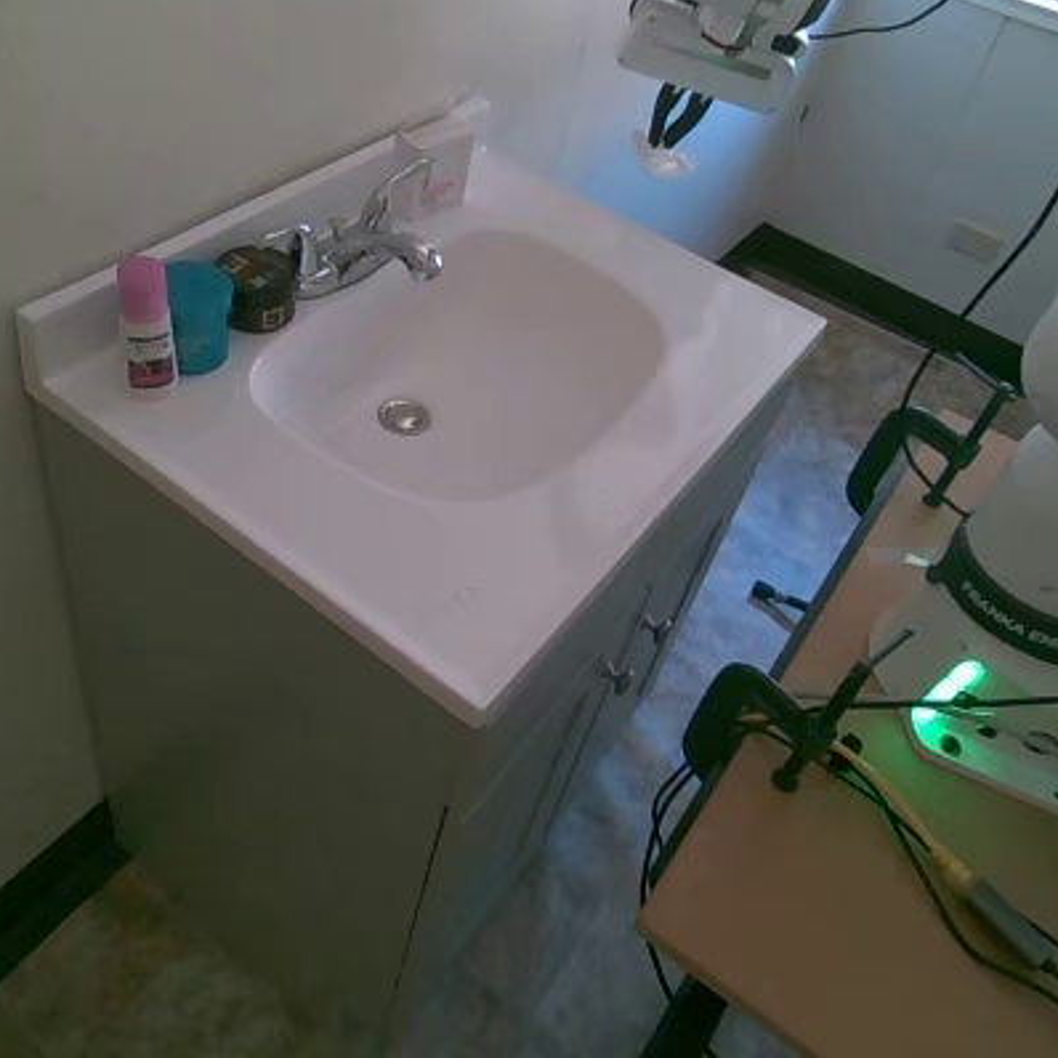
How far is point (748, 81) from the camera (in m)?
1.15
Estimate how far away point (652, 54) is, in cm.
113.6
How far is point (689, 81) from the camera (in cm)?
115.6
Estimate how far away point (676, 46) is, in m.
1.13
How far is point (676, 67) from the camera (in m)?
1.15
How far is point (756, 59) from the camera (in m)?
1.12
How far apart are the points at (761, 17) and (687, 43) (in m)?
0.15
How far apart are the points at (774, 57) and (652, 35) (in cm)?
13.3
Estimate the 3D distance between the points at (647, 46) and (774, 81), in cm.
14.8
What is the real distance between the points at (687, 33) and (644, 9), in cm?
5.2
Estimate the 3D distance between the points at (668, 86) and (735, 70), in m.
0.07
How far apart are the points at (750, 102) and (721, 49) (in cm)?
8.5
